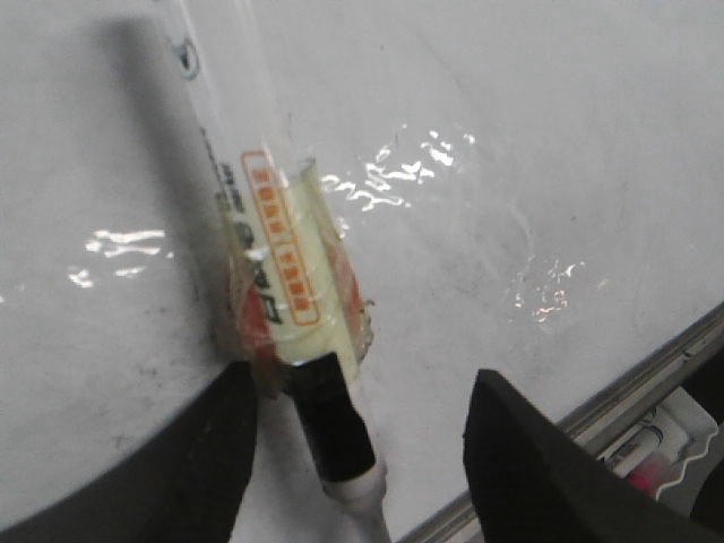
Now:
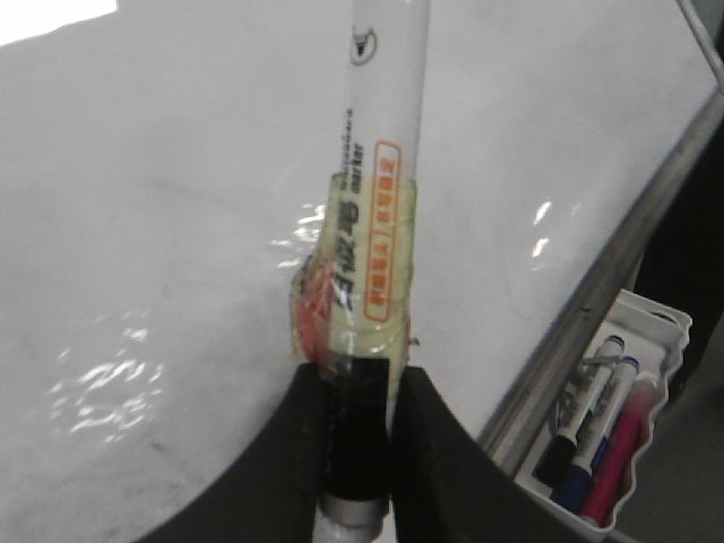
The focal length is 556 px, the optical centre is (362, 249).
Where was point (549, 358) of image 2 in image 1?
[644, 379]
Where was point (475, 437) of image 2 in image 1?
[562, 414]
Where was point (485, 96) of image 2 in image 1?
[689, 111]
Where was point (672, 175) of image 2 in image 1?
out of view
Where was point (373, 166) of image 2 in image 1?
moved
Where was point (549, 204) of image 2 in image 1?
[696, 241]
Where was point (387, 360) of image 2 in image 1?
moved
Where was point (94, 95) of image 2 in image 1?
out of view
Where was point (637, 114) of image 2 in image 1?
out of view
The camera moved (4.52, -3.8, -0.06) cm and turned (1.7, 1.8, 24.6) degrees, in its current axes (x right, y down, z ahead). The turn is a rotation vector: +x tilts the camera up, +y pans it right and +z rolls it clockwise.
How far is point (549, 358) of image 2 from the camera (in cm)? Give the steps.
Same point in image 1: (644, 379)
Lens distortion: small
Corrected for the turn = (644, 379) rotated by (-1.7, -1.8, -24.6) degrees = (655, 269)
Parallax in x = 655 - 549 = 106 px
Pixels from centre = 655 - 362 = 293 px
Depth = (focal length · move right - pixels from centre · move ahead) / parallax = (556 · 4.52 - 293 · (-0.06)) / 106 = (2513.12 - (-17.58)) / 106 = 2530.7 / 106 = 23.9 cm
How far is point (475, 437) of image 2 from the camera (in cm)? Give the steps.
Same point in image 1: (562, 414)
Lens distortion: small
Corrected for the turn = (562, 414) rotated by (-1.7, -1.8, -24.6) degrees = (598, 335)
Parallax in x = 598 - 475 = 123 px
Pixels from centre = 598 - 362 = 236 px
Depth = (focal length · move right - pixels from centre · move ahead) / parallax = (556 · 4.52 - 236 · (-0.06)) / 123 = (2513.12 - (-14.16)) / 123 = 2527.28 / 123 = 20.5 cm
